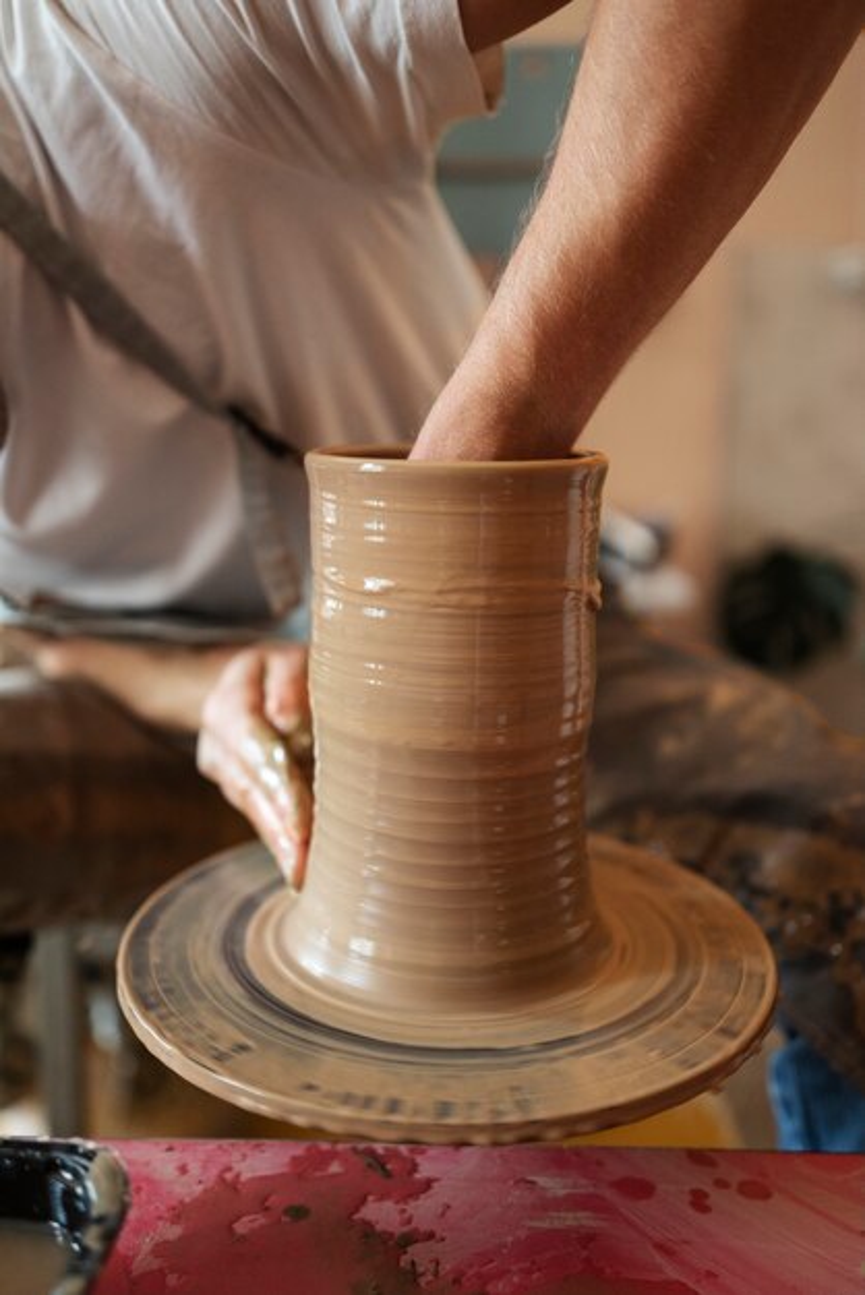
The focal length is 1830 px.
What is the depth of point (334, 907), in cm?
87.1
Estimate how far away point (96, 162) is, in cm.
101.0
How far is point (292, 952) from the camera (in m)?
0.89
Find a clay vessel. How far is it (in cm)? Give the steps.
Position in the image: (448, 735)
Edge pixels: (435, 1020), (460, 466)
Apparent size = √((460 - 435)² + (1020 - 466)²) = 555 px
True size ≈ 25.3 cm
Depth = focal length × true size / apparent size = 1830 × 25.3 / 555 = 83.4 cm
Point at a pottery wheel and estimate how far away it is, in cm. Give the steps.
Position in the image: (454, 1087)
Edge pixels: (125, 1006), (764, 1012)
Apparent size = √((764 - 125)² + (1012 - 1006)²) = 639 px
True size ≈ 28.7 cm
Depth = focal length × true size / apparent size = 1830 × 28.7 / 639 = 82.2 cm
